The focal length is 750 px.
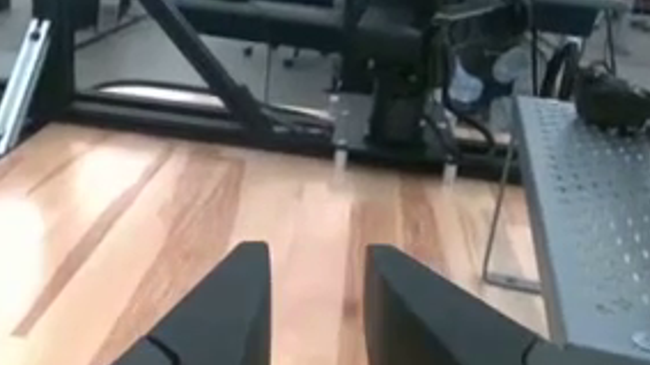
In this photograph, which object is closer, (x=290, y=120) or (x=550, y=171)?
(x=550, y=171)

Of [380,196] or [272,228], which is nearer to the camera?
[272,228]

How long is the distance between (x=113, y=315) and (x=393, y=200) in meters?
0.309

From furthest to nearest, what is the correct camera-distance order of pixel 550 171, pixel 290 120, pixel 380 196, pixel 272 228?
pixel 290 120
pixel 380 196
pixel 272 228
pixel 550 171

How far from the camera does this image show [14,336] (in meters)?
0.413

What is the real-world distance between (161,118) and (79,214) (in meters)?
0.226

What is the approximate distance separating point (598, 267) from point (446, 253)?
12.31 inches

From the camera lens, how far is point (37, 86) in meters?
0.752

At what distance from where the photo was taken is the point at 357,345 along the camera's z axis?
463 mm

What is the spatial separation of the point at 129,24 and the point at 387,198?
38.3 cm

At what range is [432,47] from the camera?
2.335ft

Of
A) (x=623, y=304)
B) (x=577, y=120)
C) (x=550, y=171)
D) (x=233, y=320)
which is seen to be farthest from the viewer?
(x=577, y=120)

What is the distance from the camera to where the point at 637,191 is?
0.369 metres

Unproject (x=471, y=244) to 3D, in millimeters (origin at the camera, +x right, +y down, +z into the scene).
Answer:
(116, 49, 620)

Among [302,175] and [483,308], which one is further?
[302,175]

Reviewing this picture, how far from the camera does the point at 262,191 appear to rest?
660 mm

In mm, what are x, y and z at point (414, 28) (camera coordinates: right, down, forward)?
(82, -144, 705)

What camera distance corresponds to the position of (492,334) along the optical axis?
79 millimetres

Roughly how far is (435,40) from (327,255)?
0.846 ft

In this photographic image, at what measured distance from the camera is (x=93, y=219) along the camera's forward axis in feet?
1.848

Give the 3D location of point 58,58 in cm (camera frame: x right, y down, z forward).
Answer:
(-28.0, -13.0, 75.7)

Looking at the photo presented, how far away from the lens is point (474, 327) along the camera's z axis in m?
0.080

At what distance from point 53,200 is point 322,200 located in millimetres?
228
